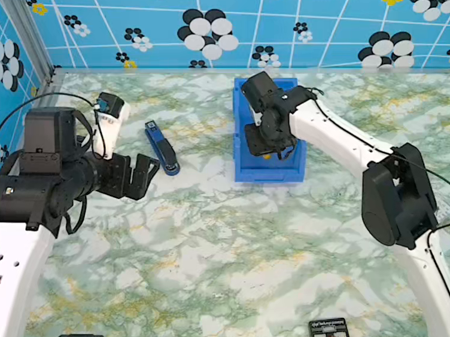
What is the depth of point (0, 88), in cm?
105.7
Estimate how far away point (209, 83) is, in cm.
119.8
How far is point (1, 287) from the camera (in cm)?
43.1
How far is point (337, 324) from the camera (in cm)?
79.8
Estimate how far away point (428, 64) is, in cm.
124.0
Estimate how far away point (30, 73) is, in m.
1.203
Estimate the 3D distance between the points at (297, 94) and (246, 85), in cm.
11.9
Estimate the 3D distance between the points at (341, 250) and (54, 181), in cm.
62.4
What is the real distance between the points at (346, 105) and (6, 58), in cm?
85.8
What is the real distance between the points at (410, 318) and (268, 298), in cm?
26.4
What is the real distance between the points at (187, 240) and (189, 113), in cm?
33.9
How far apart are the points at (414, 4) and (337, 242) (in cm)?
62.0
